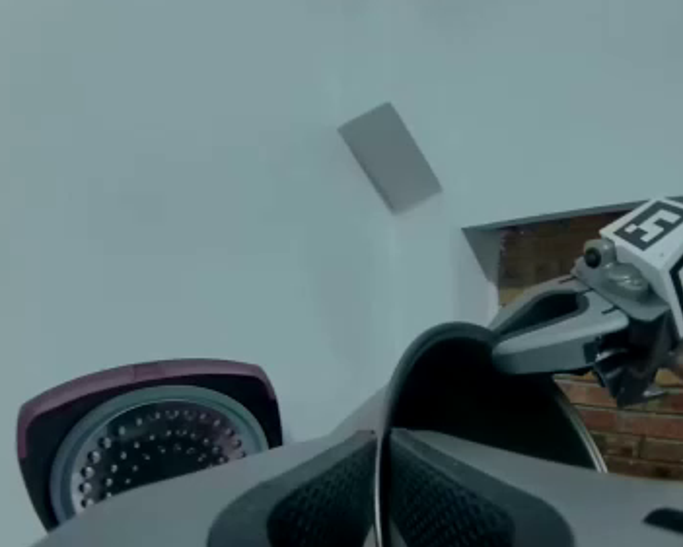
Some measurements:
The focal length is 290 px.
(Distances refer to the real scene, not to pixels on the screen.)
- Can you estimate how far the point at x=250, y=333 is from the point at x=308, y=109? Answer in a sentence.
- A string stretched from the point at x=308, y=109 to the point at x=250, y=333 would measure 17.3in.
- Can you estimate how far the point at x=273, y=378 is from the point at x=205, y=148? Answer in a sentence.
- A string stretched from the point at x=205, y=148 to the point at x=273, y=378 would measure 15.1in.
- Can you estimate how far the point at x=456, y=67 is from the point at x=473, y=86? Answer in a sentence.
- A string stretched from the point at x=473, y=86 to the point at x=456, y=67 would measure 3.2in.
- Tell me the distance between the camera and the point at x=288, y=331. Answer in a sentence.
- In this image, the depth of the point at x=288, y=331 is roughly 19.7in.
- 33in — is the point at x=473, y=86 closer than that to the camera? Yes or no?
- yes
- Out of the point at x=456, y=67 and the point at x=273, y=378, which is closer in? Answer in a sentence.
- Measured from the camera, the closer of the point at x=456, y=67 and the point at x=273, y=378 is the point at x=273, y=378.
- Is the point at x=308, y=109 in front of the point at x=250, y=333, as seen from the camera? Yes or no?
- no
